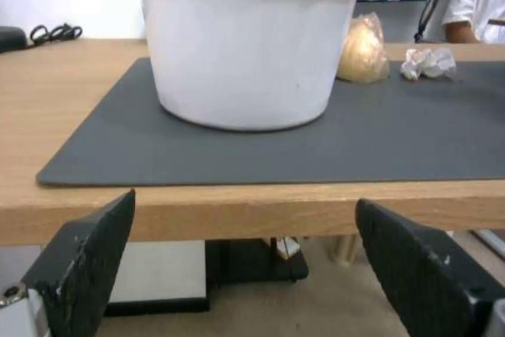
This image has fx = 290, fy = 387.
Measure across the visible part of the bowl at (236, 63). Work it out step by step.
Actual size ≈ 18.4 cm
Edges: (150, 63), (338, 63)
Size in pixels = 338 - 150 = 188 px
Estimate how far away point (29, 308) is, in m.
0.071
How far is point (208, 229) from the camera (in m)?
0.216
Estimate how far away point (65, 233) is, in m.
0.094
